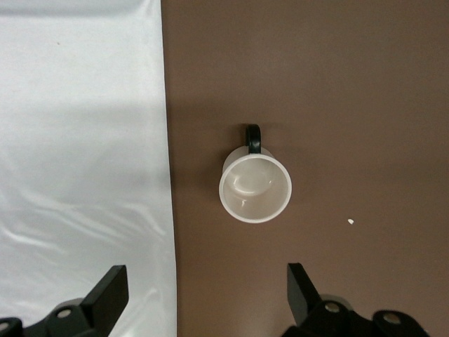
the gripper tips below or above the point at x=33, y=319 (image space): above
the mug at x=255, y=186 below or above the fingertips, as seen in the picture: above
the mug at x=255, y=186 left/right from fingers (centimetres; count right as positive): 6
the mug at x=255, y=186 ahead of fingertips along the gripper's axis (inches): 11
